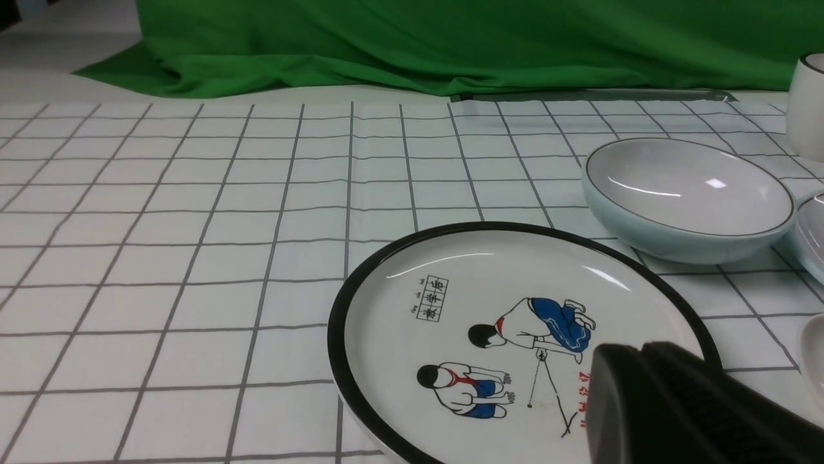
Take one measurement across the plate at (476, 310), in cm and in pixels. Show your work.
True size ≈ 18.7 cm
Opposite edges: (327, 343), (713, 343)
Size in pixels = 713 - 327 = 386 px
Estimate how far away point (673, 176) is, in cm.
43.0
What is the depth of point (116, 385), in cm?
28.0
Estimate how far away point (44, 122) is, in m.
0.510
